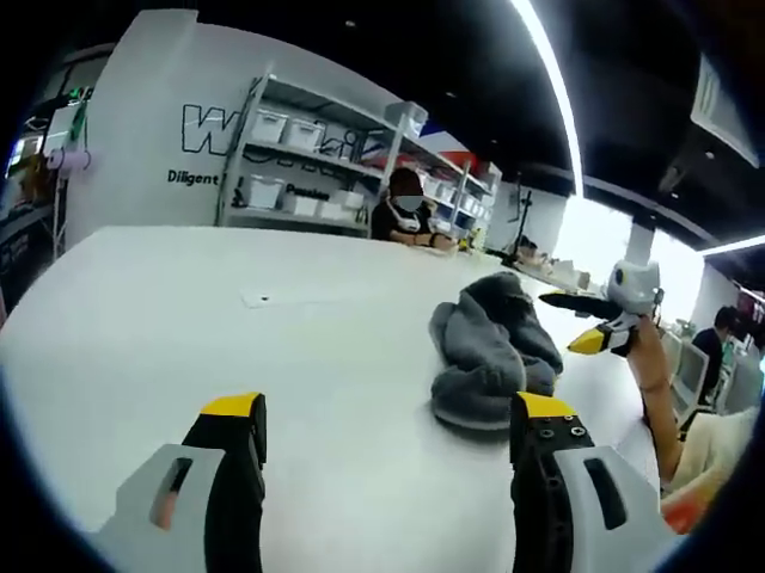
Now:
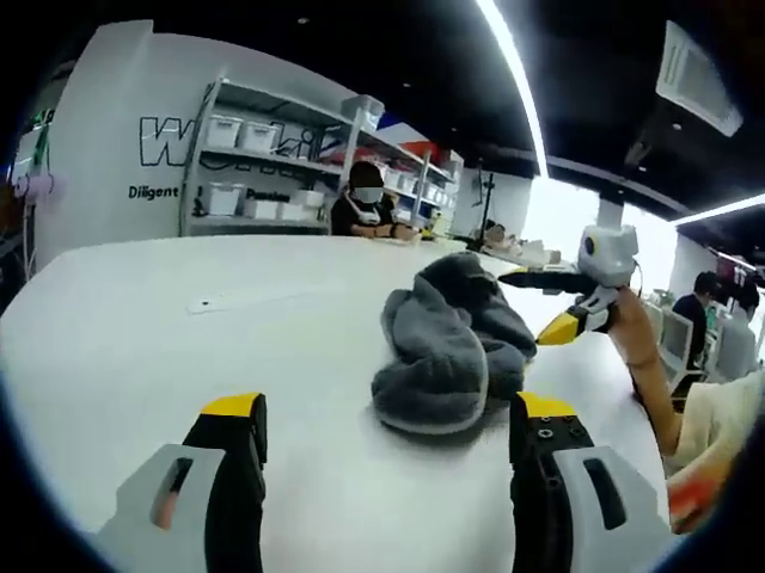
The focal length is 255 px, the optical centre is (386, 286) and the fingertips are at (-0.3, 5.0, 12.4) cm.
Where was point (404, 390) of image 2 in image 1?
[460, 392]
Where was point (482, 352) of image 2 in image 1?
[521, 365]
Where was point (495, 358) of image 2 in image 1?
[531, 372]
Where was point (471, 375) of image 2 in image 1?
[514, 384]
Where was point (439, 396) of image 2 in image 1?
[489, 399]
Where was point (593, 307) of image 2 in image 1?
[617, 327]
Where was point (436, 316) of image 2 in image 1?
[480, 330]
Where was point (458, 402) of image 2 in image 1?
[503, 406]
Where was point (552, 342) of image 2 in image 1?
[580, 350]
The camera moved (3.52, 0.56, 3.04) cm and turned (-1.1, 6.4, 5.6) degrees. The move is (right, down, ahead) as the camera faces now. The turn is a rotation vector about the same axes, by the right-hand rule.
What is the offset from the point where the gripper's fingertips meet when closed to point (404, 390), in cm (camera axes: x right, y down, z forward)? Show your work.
In image 1: (460, 392)
Lens distortion: too large to triangulate
Depth ≈ 16.4 cm
Right of the camera ≈ 1.3 cm
Down from the camera ≈ 7.2 cm
From the fingertips = (right, down, depth) - fingertips = (1.3, 7.2, 16.4) - (-0.3, 5.0, 12.4) = (1.6, 2.2, 4.0) cm
If I closed now, would that point be between the fingertips? no
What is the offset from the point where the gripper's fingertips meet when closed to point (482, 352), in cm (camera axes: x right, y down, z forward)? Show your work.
In image 1: (521, 365)
Lens distortion: too large to triangulate
Depth ≈ 20.1 cm
Right of the camera ≈ 8.2 cm
Down from the camera ≈ 5.6 cm
From the fingertips = (right, down, depth) - fingertips = (8.2, 5.6, 20.1) - (-0.3, 5.0, 12.4) = (8.5, 0.6, 7.7) cm
If I closed now, would that point be between the fingertips? no
